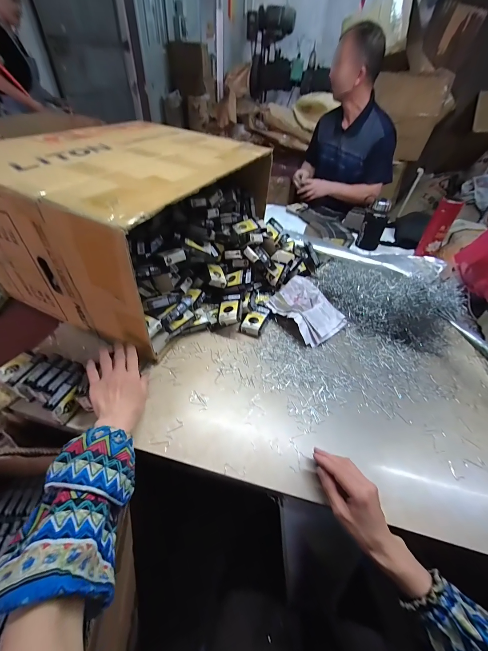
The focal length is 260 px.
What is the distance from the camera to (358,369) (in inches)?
23.35

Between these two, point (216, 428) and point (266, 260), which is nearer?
point (216, 428)

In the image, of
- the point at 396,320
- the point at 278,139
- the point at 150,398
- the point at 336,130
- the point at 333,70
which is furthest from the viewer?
the point at 278,139

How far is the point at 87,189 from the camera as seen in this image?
41.9cm

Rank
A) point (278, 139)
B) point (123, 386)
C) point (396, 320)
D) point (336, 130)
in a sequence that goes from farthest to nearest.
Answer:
point (278, 139) > point (336, 130) > point (396, 320) > point (123, 386)

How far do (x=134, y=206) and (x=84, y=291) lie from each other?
0.203 m

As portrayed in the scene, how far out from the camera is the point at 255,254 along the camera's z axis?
71.0cm

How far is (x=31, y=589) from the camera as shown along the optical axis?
234 mm

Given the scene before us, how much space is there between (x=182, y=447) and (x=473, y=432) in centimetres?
54.1

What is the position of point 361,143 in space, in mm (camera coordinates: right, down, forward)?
(525, -811, 1178)

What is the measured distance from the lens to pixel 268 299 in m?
0.706

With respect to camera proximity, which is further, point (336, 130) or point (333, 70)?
point (336, 130)

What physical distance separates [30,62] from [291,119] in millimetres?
1862

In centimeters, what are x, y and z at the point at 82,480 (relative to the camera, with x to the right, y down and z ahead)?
(-19.4, 18.7, 31.8)

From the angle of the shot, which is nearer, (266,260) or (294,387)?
(294,387)

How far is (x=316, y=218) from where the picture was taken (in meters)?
1.078

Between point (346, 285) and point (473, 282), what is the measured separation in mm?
331

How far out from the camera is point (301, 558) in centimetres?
43.4

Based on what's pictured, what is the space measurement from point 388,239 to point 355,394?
2.541 ft

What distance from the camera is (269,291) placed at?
2.475 feet

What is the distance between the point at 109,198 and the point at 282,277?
0.462 meters

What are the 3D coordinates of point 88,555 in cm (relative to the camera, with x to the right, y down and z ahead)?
(-16.3, 24.1, 27.6)

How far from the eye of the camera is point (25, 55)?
180.9cm
